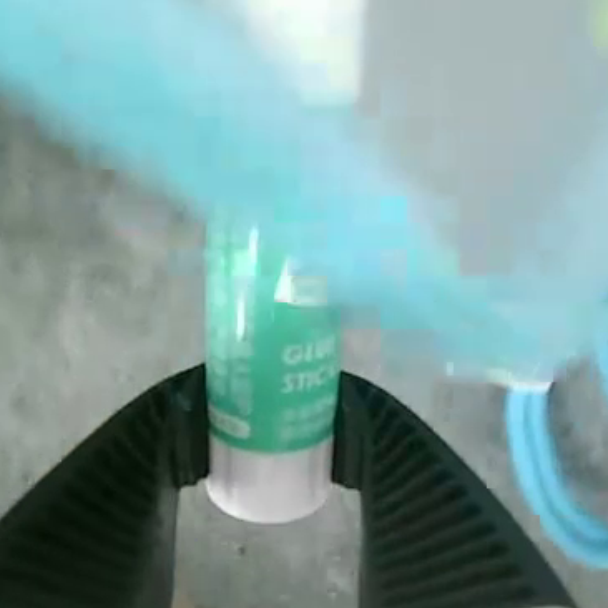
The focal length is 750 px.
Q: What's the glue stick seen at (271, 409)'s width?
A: ~21 mm.
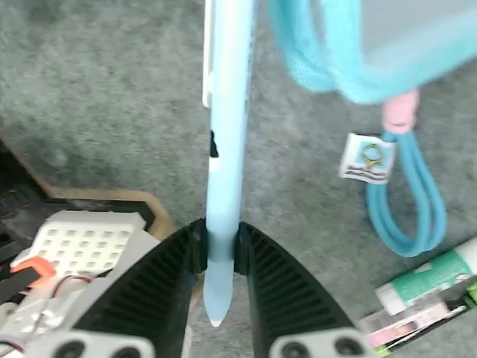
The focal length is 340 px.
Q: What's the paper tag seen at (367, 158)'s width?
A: ~32 mm.
